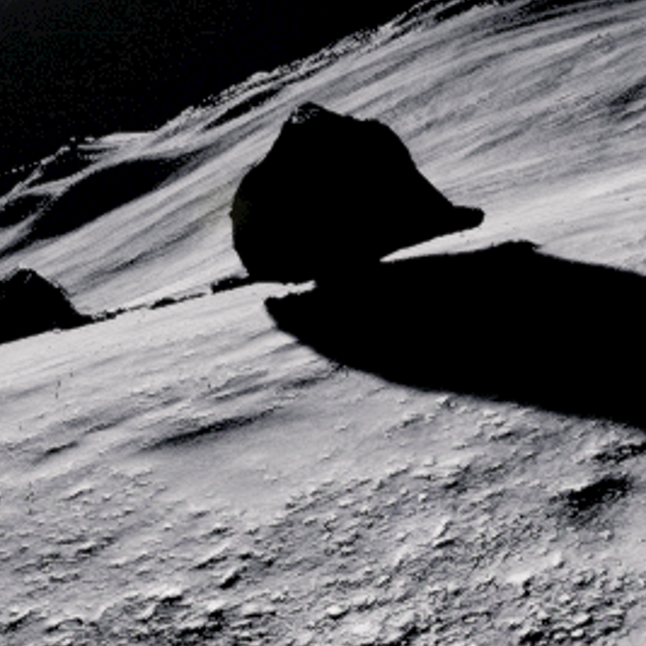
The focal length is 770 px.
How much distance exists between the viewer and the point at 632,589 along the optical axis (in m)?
2.67

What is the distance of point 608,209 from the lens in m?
13.7

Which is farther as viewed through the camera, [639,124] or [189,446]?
[639,124]

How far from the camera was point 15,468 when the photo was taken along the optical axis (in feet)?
18.8

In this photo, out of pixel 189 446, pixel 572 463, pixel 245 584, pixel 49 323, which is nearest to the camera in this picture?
pixel 245 584

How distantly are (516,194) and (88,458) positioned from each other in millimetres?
22687

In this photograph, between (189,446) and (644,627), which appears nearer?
(644,627)

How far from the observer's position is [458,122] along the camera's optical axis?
194ft

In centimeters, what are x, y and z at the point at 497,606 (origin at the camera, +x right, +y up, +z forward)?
(62, -103, 278)

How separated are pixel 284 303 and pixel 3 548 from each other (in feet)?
18.9

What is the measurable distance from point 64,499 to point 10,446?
5.97 feet

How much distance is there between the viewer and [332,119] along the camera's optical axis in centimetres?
990

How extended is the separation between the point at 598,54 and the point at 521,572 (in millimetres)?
63849

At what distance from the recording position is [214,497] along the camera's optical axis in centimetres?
431

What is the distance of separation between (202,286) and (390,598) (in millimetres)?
25617

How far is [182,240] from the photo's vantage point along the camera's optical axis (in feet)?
231

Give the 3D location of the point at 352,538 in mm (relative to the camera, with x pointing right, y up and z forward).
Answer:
(127, -990, 3514)

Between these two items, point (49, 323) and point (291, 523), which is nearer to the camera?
point (291, 523)

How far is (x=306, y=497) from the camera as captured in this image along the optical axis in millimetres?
4019

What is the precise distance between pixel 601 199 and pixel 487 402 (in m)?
15.6

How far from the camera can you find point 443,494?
3.68 m

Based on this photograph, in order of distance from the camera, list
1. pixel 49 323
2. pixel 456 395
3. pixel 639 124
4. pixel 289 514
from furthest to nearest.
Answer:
pixel 49 323, pixel 639 124, pixel 456 395, pixel 289 514

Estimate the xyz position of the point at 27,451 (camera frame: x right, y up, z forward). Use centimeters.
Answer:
(-237, -103, 610)
